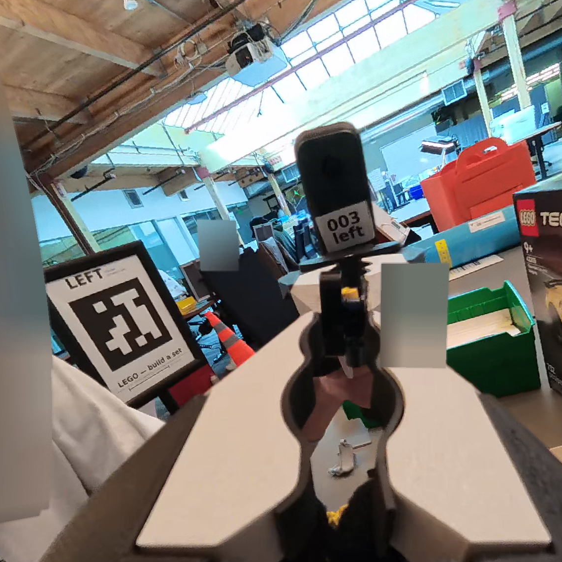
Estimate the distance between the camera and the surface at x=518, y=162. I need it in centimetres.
about 127.3 centimeters
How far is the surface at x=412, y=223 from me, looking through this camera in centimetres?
about 292.6 centimeters
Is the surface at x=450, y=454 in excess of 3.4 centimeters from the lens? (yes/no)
yes
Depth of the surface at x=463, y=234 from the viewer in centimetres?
about 119.9 centimeters
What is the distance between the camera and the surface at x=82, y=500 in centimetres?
about 42.0 centimeters
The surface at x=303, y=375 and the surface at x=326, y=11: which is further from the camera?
the surface at x=326, y=11
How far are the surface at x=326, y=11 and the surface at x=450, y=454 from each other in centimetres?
about 584.1 centimeters
